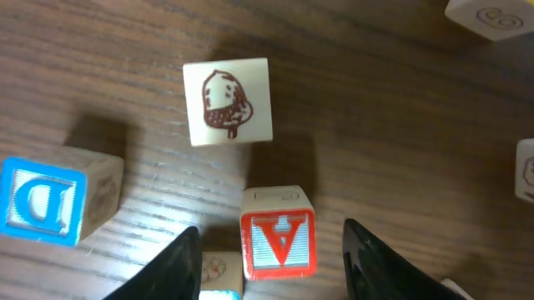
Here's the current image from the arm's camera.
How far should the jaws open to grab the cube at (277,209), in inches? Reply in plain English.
In reality, the cube at (277,209) is 1.1 inches wide.
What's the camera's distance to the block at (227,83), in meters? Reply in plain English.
The range from the camera to the block at (227,83) is 0.095 meters.
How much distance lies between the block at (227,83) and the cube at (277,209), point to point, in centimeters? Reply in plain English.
The real-world distance between the block at (227,83) and the cube at (277,209) is approximately 5.1 centimeters.
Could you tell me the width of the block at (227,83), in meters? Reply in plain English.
The breadth of the block at (227,83) is about 0.029 meters.
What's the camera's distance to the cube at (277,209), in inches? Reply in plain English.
The depth of the cube at (277,209) is 4.1 inches.
